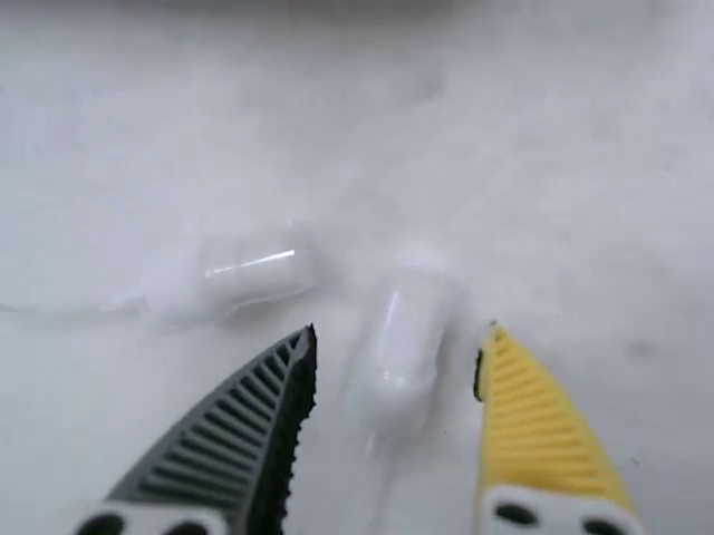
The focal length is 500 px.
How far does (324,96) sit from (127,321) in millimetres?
103

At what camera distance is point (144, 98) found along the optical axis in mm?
145

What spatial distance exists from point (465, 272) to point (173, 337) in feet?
0.332

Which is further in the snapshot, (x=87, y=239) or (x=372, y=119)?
(x=87, y=239)

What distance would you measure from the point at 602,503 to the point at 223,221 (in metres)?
0.121

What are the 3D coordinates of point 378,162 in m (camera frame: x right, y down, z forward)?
(0.006, -0.029, 0.140)

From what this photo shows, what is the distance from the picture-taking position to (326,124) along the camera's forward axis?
0.455 feet

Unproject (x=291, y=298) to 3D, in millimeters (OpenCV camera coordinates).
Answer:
(-21, 10, 161)

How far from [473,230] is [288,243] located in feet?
0.181

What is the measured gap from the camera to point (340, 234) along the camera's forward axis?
15.0cm

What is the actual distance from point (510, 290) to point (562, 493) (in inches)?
2.90

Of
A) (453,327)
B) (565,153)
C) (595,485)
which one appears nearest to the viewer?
(595,485)

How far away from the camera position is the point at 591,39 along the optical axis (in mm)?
120

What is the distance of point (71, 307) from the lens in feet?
0.576

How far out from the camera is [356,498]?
0.189 meters

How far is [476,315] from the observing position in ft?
0.500

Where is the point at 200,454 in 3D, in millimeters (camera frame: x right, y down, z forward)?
(-28, 33, 89)

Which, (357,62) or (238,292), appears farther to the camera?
(238,292)

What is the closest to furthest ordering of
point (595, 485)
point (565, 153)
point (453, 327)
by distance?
point (595, 485) < point (565, 153) < point (453, 327)

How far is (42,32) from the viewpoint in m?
0.142

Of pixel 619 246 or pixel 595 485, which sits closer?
pixel 595 485

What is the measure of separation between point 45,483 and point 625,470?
0.737 feet

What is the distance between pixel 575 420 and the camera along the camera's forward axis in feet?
0.317
